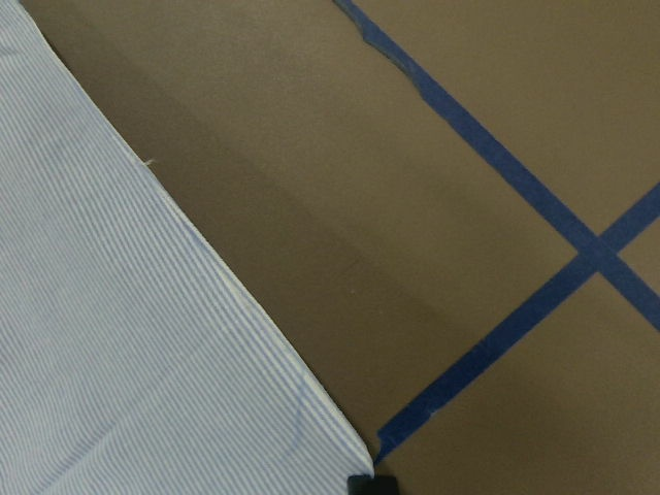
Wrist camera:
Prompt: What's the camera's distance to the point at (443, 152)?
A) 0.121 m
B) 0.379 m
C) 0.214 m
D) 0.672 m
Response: C

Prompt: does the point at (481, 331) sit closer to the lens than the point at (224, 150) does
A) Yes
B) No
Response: A

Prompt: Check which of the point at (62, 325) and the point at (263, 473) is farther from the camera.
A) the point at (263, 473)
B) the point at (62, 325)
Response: B

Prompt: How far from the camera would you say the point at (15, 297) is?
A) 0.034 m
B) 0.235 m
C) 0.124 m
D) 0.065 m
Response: B

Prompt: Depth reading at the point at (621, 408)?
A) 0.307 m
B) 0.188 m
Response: B

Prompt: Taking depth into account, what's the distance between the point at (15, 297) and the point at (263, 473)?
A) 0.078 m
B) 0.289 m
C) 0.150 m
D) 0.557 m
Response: C

